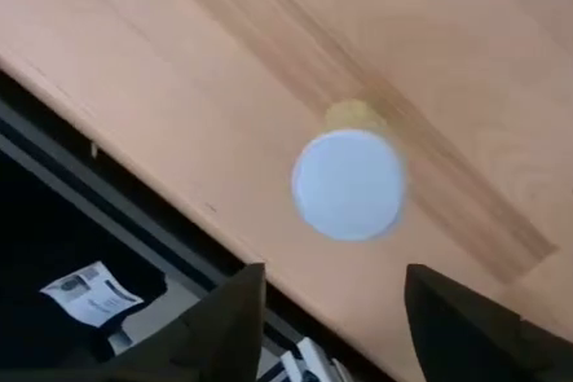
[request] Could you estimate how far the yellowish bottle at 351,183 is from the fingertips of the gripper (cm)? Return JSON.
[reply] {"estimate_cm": 2.8}
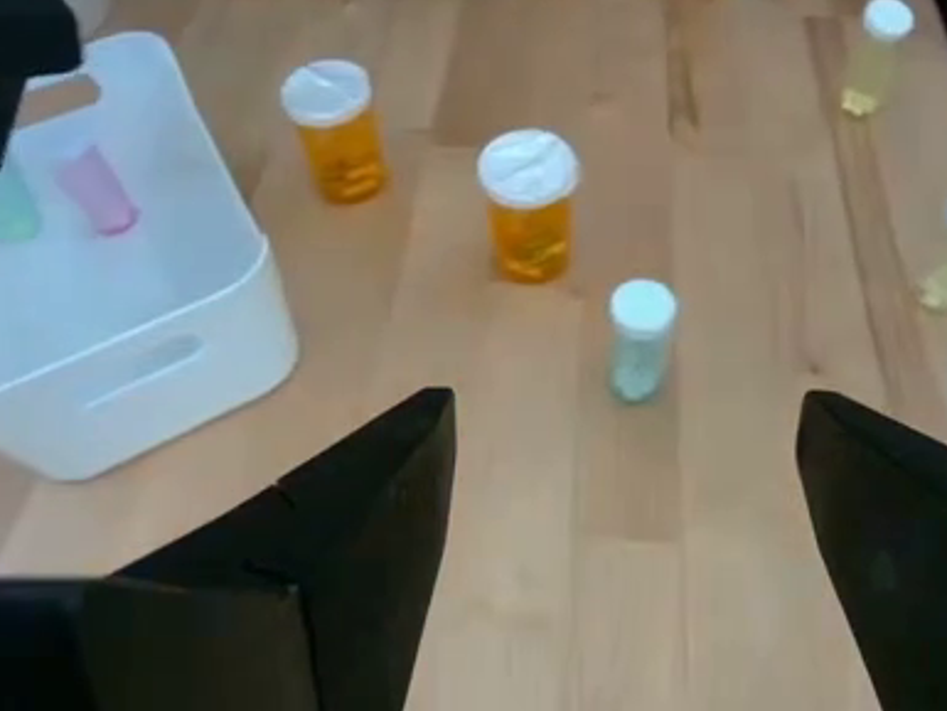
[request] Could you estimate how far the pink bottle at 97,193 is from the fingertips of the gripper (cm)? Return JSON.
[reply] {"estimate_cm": 39.3}
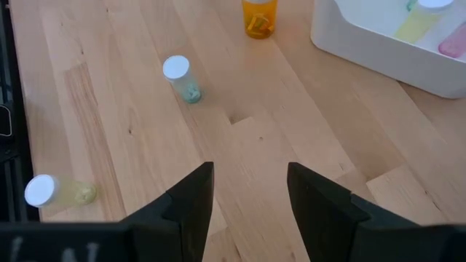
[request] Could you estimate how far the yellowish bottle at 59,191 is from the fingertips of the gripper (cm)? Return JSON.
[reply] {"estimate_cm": 19.4}
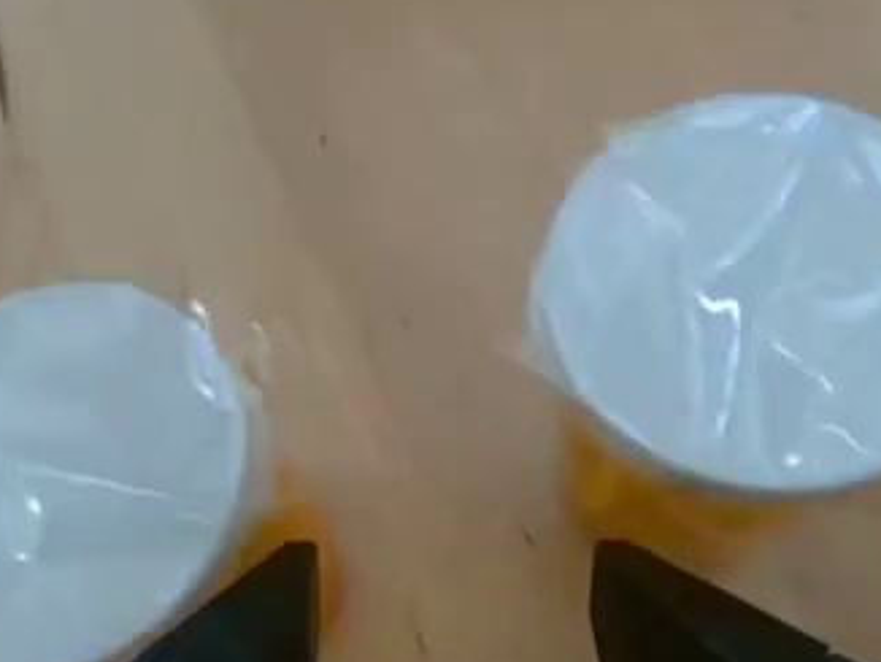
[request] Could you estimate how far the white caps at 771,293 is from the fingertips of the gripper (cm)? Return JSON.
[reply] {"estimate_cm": 4.8}
